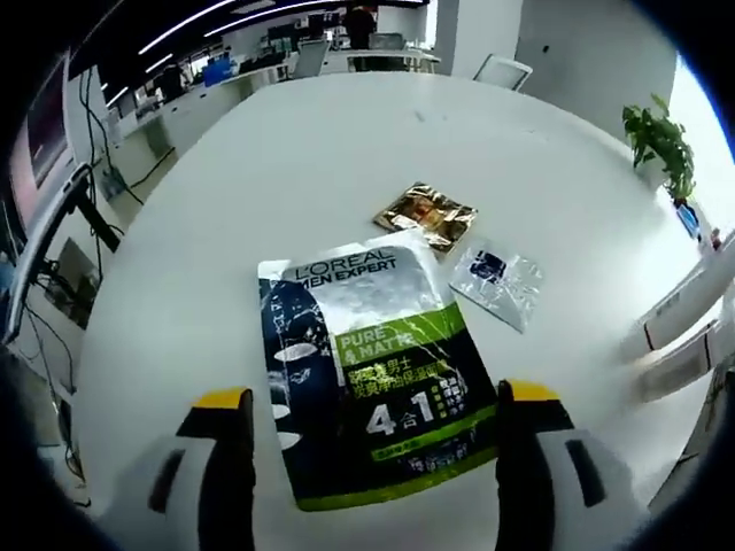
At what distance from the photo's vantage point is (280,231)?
18.4cm

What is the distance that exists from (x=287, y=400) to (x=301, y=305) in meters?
0.057

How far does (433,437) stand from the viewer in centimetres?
9.9

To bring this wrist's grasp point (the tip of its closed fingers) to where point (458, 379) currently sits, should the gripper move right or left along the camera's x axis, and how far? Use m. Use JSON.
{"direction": "right", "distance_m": 0.049}

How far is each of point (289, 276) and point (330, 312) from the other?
1.61 inches

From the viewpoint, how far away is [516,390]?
3.30 inches

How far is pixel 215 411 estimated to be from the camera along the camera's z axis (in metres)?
0.068

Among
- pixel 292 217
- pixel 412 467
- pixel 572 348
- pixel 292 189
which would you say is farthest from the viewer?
pixel 292 189

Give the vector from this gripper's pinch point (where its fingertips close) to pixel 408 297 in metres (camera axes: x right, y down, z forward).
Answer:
(0.025, -0.037, 0.022)

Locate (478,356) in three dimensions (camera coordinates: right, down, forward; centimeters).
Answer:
(6.0, 4.6, 12.2)

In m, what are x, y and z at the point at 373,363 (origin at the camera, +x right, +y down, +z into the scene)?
(0.001, 0.046, 0.122)

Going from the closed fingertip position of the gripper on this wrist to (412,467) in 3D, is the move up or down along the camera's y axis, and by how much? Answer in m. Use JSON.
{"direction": "down", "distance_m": 0.045}

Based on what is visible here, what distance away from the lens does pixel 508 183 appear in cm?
22.2

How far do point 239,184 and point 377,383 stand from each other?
9.81 inches

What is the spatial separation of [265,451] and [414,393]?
0.290 feet

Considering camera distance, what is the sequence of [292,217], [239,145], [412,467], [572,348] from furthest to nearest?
[239,145]
[292,217]
[572,348]
[412,467]

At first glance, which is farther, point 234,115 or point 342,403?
point 234,115

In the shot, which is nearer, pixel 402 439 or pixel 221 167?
pixel 402 439

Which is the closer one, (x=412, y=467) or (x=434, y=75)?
(x=412, y=467)

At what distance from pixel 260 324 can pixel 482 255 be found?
162 mm

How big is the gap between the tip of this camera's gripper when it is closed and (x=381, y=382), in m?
0.012

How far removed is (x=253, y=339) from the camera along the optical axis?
5.28 inches

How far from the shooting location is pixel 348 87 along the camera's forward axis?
1.558 ft

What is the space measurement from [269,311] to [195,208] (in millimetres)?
183

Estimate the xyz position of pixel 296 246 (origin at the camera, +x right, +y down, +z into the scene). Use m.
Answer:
(-0.056, -0.022, 0.175)

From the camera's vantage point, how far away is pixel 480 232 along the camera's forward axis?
0.587ft

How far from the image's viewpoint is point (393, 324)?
13.5 cm
